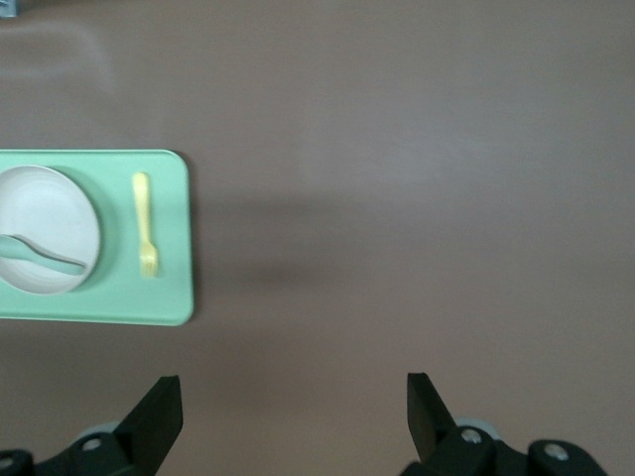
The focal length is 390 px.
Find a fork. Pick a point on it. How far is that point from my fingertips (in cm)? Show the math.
Where the fingertips would meet: pixel (294, 379), depth ≈ 16.4 cm
Fork: pixel (146, 223), depth ≈ 57.5 cm
Ahead = object depth - fingertip depth = 57.5 - 16.4 = 41.1 cm
Right of the fingertips ≈ -25.0 cm
Down from the fingertips ≈ -8.4 cm
Total distance = sqrt(ahead^2 + right^2 + down^2) = sqrt(41.1^2 + (-25.0)^2 + (-8.4)^2) = 48.8 cm
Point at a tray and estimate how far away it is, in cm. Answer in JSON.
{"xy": [150, 307], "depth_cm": 59.8}
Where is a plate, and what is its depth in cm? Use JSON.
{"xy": [50, 213], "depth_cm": 58.9}
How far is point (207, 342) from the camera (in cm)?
60.0
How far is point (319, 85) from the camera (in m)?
0.525
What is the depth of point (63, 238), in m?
0.594
